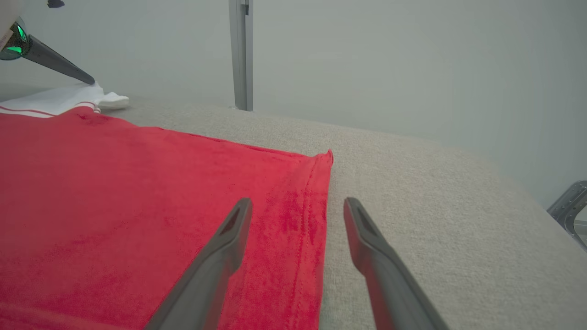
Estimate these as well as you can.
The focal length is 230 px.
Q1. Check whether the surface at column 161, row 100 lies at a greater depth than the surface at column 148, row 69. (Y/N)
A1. N.

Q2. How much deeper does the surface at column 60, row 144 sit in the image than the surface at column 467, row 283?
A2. Depth difference is 52 millimeters.

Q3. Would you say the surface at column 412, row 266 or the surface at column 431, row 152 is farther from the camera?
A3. The surface at column 431, row 152 is the more distant one.

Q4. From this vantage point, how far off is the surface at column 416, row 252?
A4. I'd say 163 millimeters.

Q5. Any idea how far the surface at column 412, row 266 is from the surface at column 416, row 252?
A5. Close to 15 millimeters.

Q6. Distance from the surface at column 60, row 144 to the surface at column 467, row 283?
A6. Roughly 353 millimeters in a straight line.

